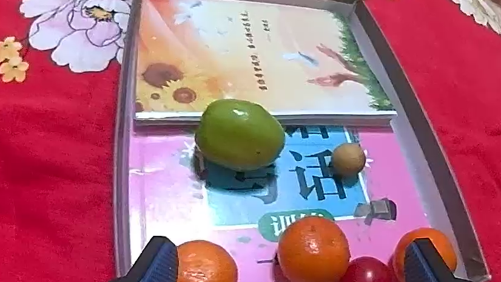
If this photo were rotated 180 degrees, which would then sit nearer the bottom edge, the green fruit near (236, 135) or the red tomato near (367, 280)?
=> the green fruit
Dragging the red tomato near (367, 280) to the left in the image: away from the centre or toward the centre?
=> toward the centre
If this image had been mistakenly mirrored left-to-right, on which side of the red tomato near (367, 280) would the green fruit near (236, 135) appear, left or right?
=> right
